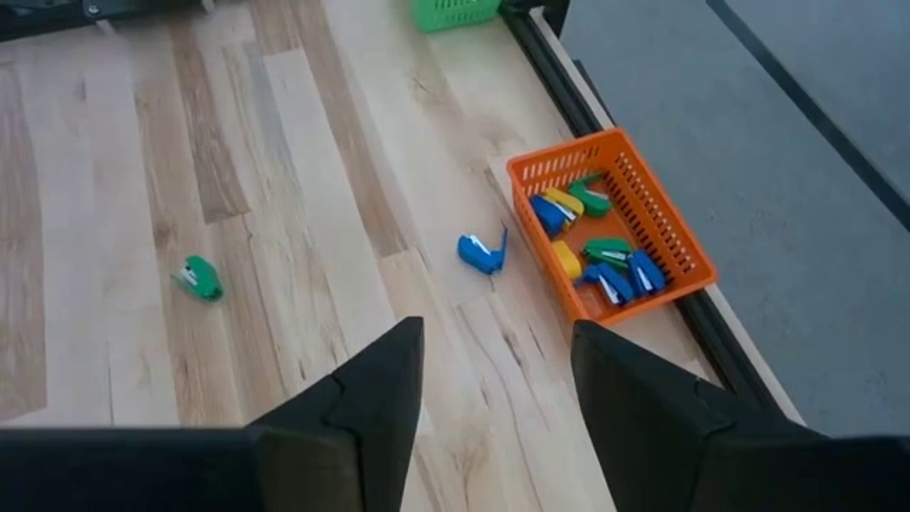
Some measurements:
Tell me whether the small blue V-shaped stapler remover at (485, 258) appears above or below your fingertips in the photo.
In the photo, the small blue V-shaped stapler remover at (485, 258) is above the fingertips.
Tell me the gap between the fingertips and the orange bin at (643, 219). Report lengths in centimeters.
About 33.1 cm straight-line.
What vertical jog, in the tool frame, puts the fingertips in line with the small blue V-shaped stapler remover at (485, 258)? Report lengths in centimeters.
Shift 8.1 cm down.
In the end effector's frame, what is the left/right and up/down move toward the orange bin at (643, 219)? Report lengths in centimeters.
Go 15.1 cm right and 5.3 cm down.
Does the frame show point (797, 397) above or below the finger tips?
Point (797, 397) appears below the finger tips in the frame.
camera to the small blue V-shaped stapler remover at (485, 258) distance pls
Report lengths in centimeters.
Its depth is about 38.8 cm.
